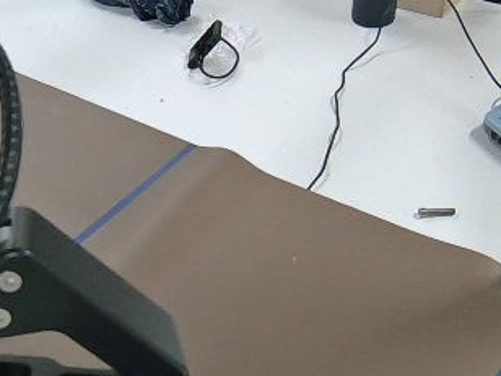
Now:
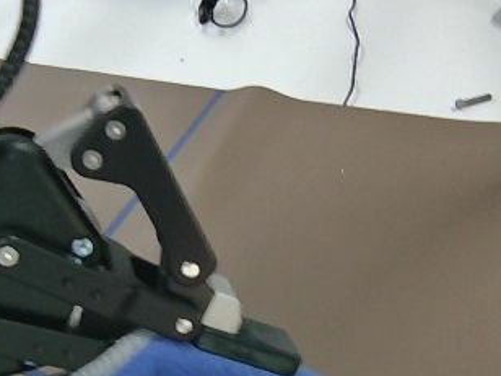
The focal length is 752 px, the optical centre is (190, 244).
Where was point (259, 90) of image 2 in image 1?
[229, 153]
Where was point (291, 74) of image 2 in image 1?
[266, 141]
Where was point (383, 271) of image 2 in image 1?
[312, 374]
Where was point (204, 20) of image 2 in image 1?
[192, 65]
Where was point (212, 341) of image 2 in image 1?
moved
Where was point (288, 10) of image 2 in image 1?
[277, 76]
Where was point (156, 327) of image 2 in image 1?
moved
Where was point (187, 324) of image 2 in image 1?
moved
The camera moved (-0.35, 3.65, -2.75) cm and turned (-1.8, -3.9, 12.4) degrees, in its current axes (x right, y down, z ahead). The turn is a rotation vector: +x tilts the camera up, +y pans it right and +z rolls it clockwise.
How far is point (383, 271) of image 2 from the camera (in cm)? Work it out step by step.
Match in image 1: (312, 374)
Lens distortion: small
Corrected for the turn = (312, 374) rotated by (1.8, 3.9, -12.4) degrees = (387, 317)
Disparity in y = 317 - 271 = 46 px
Pixels from centre = 317 - 244 = 73 px
Depth = (focal length * move down - pixels from centre * move ahead) / disparity = (752 * 3.65 - 73 * (-2.75)) / 46 = (2744.8 - (-200.75)) / 46 = 2945.55 / 46 = 64.0 cm
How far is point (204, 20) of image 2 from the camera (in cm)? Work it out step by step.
Match in image 1: (192, 65)
Lens distortion: small
Corrected for the turn = (192, 65) rotated by (1.8, 3.9, -12.4) degrees = (202, 38)
Disparity in y = 38 - 20 = 18 px
Pixels from centre = 38 - 244 = -206 px
Depth = (focal length * move down - pixels from centre * move ahead) / disparity = (752 * 3.65 - (-206) * (-2.75)) / 18 = (2744.8 - 566.5) / 18 = 2178.3 / 18 = 121.0 cm
